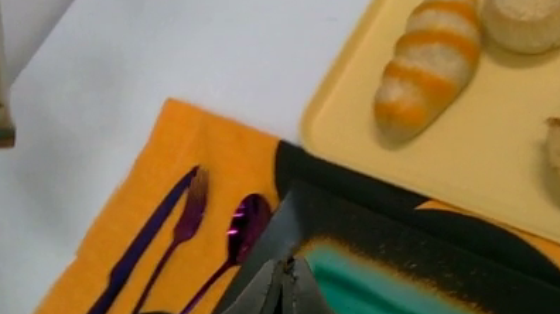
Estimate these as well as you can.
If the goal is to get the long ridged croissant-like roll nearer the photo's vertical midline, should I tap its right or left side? right
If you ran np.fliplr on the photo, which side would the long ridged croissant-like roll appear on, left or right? left
